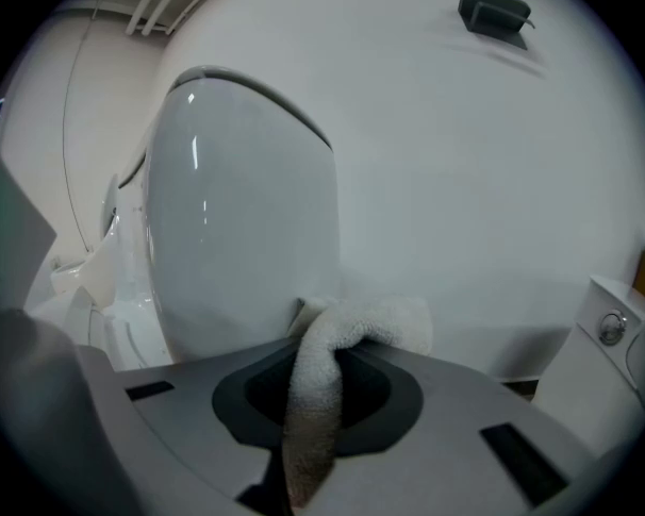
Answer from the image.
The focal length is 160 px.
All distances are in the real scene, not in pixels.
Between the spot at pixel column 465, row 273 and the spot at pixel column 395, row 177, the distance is 262 mm.
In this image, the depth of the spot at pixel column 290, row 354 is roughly 76 mm.
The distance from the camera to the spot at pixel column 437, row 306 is 329 mm.
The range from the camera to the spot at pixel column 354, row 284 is 399 mm.
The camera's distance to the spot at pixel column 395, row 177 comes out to 295 mm.
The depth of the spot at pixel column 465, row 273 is 285 mm.
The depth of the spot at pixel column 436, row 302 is 328 mm.
